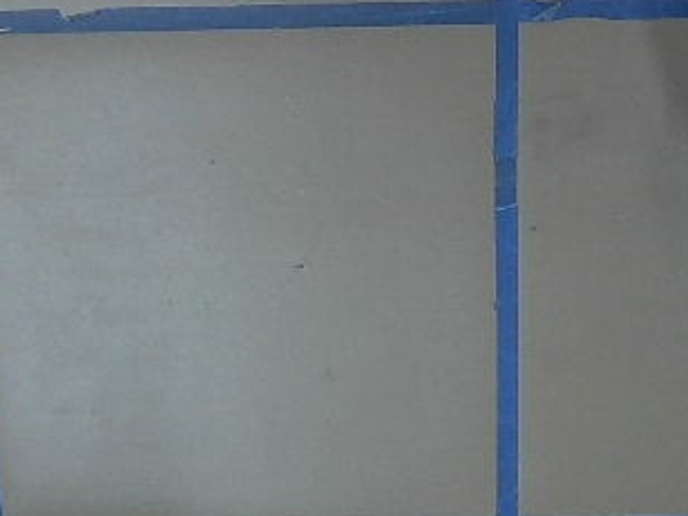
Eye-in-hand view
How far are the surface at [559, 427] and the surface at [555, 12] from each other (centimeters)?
18.9
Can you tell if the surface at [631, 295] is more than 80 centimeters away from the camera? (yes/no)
No.
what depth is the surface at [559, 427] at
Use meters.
0.477
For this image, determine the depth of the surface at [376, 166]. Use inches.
18.1
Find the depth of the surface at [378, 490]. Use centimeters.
49.2
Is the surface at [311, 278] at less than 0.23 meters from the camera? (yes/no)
No.
